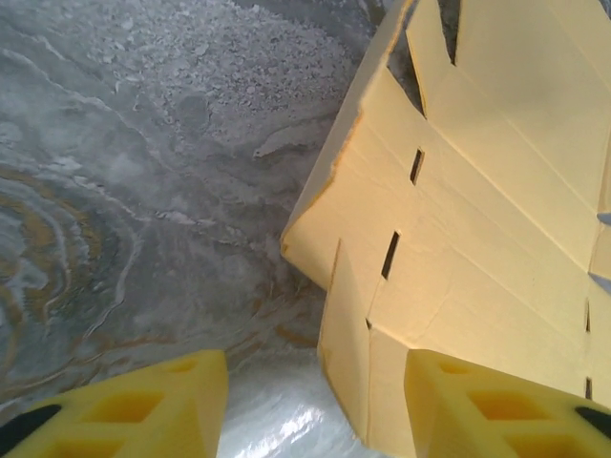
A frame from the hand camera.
(1) What depth would a depth sensor at the camera report for the spot at pixel x=185, y=405, in centimetres? Just the number.
Solution: 6.7
(2) What depth would a depth sensor at the camera report for the spot at pixel x=125, y=264, in centimetres? Just the number.
Solution: 10.7
(3) What depth would a depth sensor at the camera report for the spot at pixel x=460, y=383, in centimetres? Just the number.
Solution: 7.1
(4) What depth would a depth sensor at the camera report for the spot at pixel x=592, y=153, in centimetres? Just the number.
Solution: 24.6
(5) What depth would a depth sensor at the camera report for the spot at pixel x=99, y=403, in centimetres? Just the number.
Solution: 6.6
